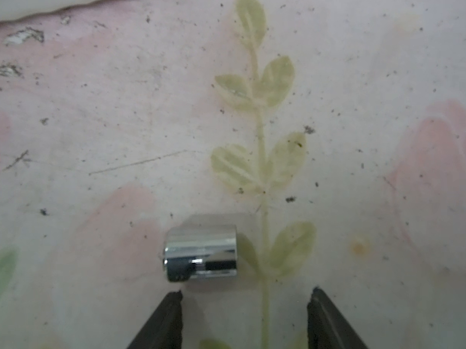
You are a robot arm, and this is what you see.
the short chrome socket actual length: 3 centimetres
